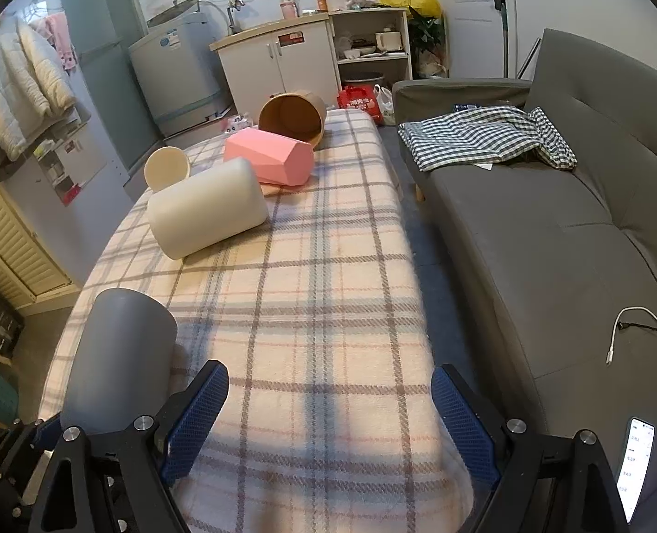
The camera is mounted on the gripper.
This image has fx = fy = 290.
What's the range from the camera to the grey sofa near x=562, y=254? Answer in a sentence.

The range from the camera to the grey sofa near x=562, y=254 is 41.4 cm.

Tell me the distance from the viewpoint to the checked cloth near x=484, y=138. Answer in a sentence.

Looking through the camera, the checked cloth near x=484, y=138 is about 66.7 cm away.

